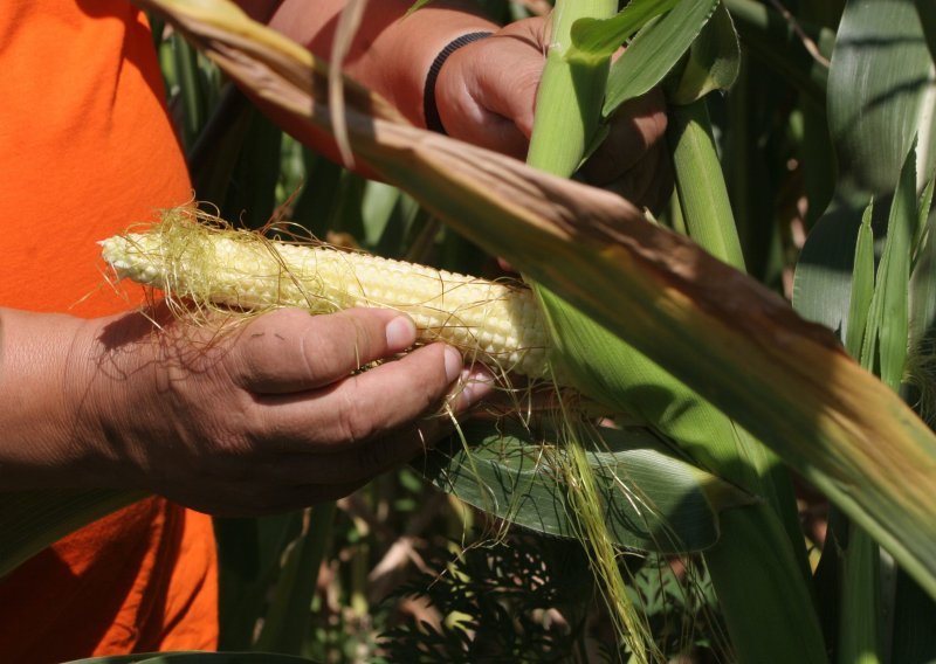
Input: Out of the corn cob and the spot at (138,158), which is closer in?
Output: The corn cob
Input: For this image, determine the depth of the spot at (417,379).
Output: 54.4 cm
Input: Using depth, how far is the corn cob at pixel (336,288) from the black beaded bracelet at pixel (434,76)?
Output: 14.3 cm
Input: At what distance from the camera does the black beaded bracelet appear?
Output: 67.6 cm
